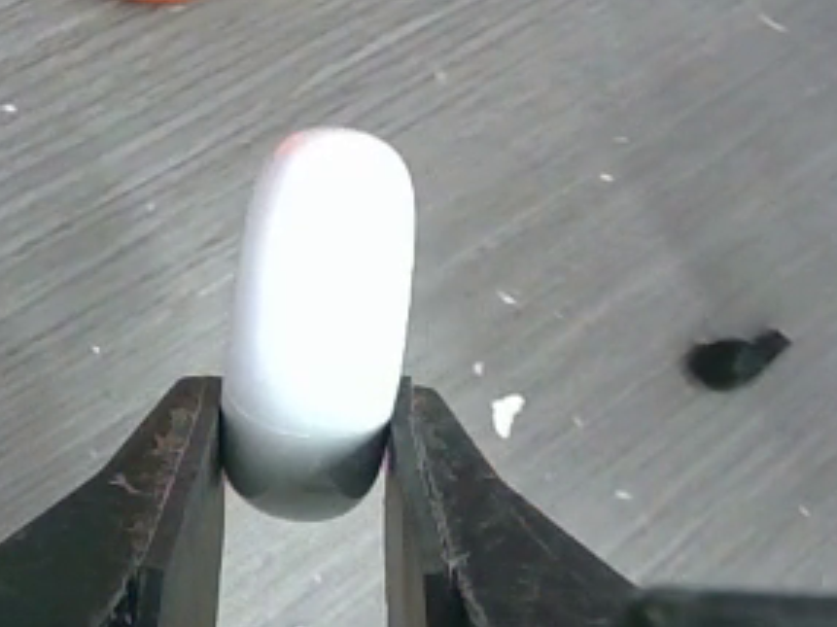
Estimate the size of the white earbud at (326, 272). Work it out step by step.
True size: about 4.7 cm
Edges: (295, 518), (344, 130)
Size in pixels = sqrt((344 - 295)^2 + (518 - 130)^2) = 391 px
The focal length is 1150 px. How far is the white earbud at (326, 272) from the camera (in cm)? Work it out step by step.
Depth = focal length * true size / size in pixels = 1150 * 4.7 / 391 = 13.8 cm
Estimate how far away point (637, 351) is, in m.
0.285
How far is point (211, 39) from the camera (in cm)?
25.5
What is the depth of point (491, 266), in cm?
27.3
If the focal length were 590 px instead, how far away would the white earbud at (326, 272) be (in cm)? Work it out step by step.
Depth = focal length * true size / size in pixels = 590 * 4.7 / 391 = 7.1 cm
